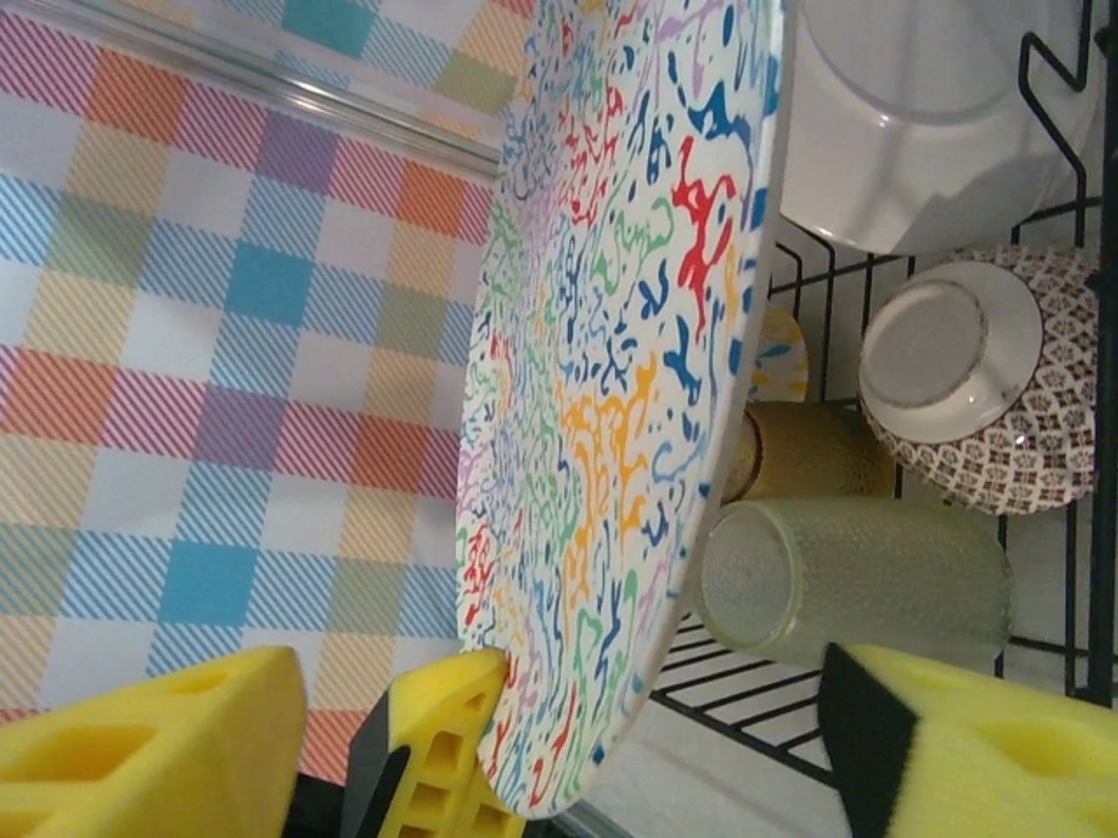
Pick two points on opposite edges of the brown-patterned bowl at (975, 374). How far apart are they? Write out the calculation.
Real span ≈ 10.4 cm
Edges: (974, 506), (980, 251)
Apparent span = sqrt((980 - 974)^2 + (506 - 251)^2) = 255 px
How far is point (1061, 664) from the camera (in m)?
0.268
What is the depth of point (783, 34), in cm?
8.3
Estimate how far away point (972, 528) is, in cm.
28.5
